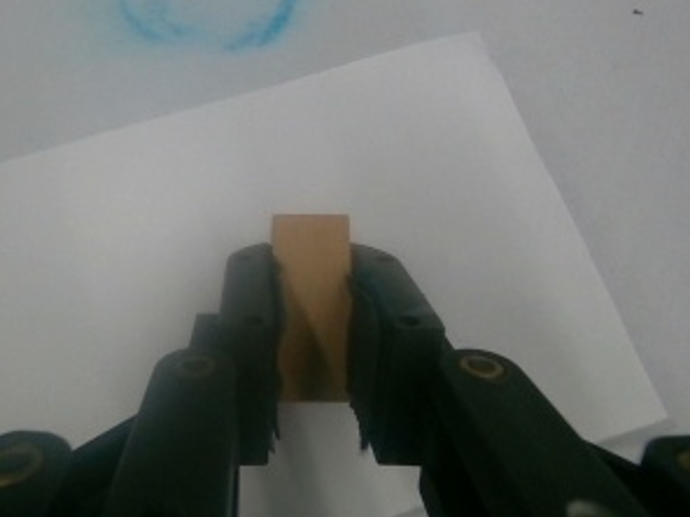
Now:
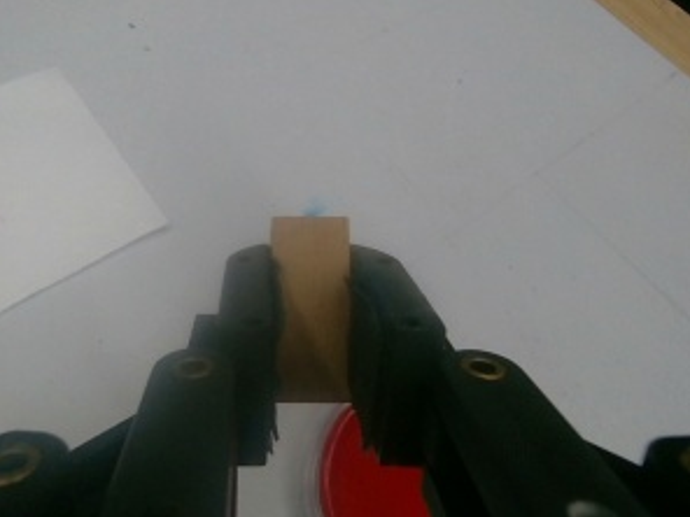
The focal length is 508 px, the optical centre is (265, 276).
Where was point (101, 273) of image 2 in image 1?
hidden
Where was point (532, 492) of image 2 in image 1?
on the gripper
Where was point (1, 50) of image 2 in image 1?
out of view
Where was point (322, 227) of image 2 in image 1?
moved
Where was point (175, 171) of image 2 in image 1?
[682, 298]
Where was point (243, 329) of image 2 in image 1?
on the gripper
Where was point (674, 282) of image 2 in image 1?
out of view
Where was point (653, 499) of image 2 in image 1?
on the gripper
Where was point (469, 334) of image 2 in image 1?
out of view
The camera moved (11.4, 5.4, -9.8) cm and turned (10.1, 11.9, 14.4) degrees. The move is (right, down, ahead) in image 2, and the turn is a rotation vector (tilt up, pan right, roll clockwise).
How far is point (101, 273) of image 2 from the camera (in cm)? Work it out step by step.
In image 1: hidden, so can't triangulate
Estimated depth: about 20.7 cm
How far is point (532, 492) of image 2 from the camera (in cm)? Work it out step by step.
In image 1: it moves with the camera, so can't triangulate
Estimated depth: about 5.2 cm
